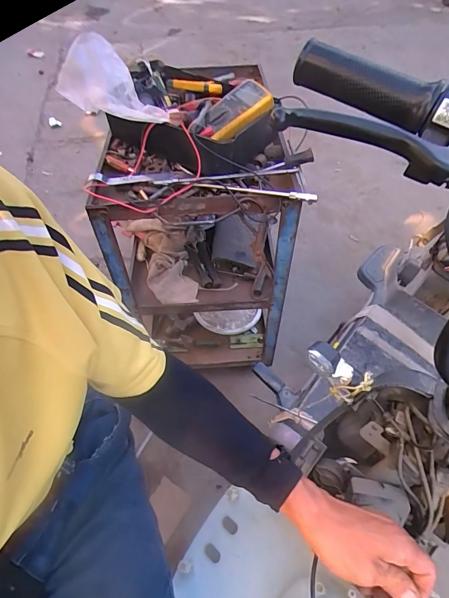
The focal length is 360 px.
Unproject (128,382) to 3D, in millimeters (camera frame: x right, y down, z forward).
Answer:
(-109, 95, 408)

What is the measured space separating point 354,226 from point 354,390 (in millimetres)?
1271

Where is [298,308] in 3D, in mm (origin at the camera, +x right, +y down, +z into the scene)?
(284, 37, 1375)

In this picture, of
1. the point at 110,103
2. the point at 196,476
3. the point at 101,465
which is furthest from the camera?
the point at 196,476

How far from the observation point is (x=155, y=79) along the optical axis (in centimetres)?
77.4

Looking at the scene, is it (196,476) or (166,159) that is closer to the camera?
(166,159)

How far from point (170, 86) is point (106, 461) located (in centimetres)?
73.4

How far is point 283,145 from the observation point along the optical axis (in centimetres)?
68.8

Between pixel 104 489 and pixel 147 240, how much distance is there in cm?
64.7

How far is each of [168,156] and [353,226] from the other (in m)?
1.099

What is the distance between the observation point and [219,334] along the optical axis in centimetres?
117.5

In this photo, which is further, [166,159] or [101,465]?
[166,159]

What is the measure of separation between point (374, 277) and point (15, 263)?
3.571 feet

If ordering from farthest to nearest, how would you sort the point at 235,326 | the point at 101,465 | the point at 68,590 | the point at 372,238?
1. the point at 372,238
2. the point at 235,326
3. the point at 101,465
4. the point at 68,590

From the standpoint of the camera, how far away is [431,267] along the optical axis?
917 millimetres

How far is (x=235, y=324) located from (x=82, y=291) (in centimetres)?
88.3

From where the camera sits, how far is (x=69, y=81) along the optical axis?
0.669 meters

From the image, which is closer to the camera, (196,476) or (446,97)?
(446,97)

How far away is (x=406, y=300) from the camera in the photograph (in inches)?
38.18

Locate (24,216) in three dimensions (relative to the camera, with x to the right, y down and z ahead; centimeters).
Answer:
(-14.8, -6.1, 26.6)

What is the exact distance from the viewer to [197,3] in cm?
219.2

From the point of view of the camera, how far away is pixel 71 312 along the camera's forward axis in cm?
30.2

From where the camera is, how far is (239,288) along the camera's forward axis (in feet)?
2.941
